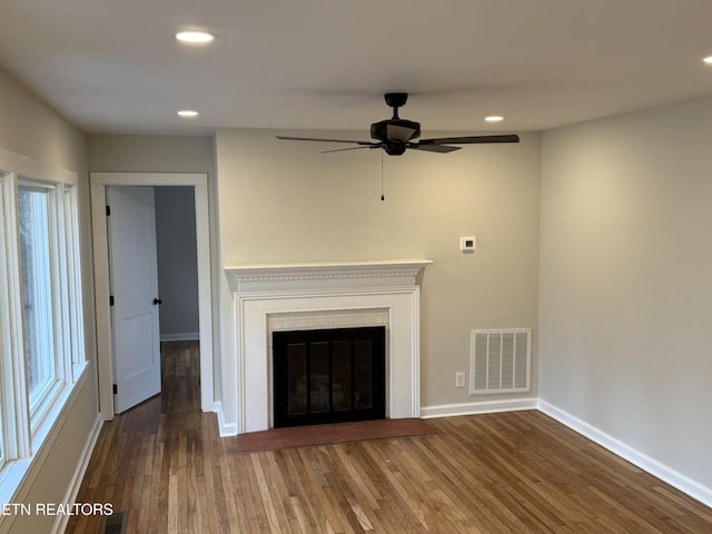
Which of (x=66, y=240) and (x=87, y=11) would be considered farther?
(x=66, y=240)

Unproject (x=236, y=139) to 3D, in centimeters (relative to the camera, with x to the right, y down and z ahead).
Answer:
(-93, -99, 471)

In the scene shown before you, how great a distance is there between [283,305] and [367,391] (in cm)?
104

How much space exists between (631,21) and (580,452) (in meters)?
3.32

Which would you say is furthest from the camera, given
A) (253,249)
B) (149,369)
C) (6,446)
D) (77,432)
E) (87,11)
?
(149,369)

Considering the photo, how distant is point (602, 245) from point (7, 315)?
12.7 feet

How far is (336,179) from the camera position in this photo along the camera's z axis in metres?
4.95

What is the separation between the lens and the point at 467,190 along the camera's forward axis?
5184 mm

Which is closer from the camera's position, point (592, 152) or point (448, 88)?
point (448, 88)

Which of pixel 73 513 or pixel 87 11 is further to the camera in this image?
pixel 73 513

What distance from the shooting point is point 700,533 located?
3.34 meters

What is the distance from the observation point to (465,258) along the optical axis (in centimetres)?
523

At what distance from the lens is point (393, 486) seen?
393 cm

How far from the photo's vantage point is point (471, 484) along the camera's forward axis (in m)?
3.96

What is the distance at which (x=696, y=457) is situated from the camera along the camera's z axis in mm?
3752

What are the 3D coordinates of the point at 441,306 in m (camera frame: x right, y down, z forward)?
(0.73, 0.34, 5.23)

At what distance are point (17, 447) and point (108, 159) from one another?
2913 mm

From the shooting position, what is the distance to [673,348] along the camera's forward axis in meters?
3.89

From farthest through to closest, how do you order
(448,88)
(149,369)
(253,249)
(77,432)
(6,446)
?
1. (149,369)
2. (253,249)
3. (77,432)
4. (448,88)
5. (6,446)

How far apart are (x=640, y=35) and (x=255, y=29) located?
1414 millimetres

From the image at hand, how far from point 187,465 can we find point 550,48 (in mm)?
3527

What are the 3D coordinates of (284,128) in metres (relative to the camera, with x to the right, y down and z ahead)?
(-0.56, -1.08, 4.73)

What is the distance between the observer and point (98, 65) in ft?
8.65
